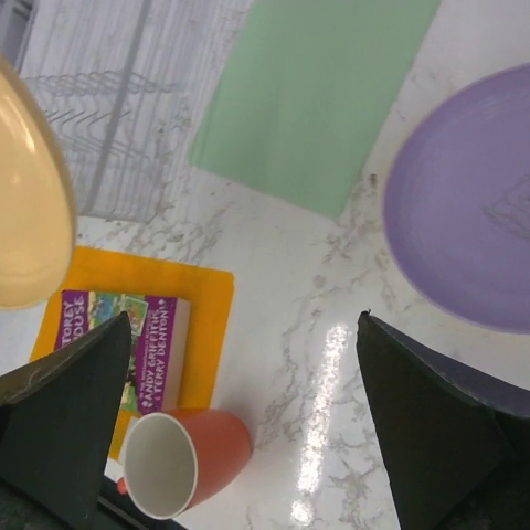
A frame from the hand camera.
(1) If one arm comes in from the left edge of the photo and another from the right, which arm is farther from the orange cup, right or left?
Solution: right
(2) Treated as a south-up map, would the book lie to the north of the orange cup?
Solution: no
